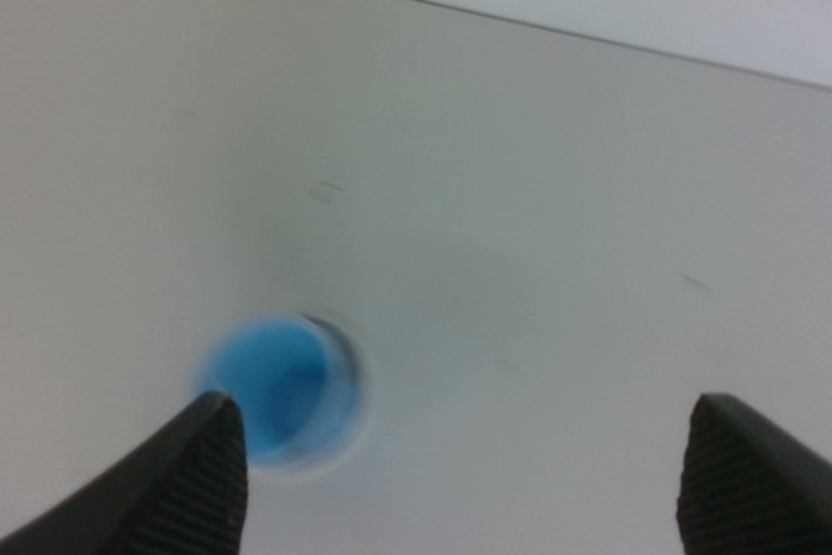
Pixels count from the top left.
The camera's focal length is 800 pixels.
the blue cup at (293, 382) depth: 43.4 cm
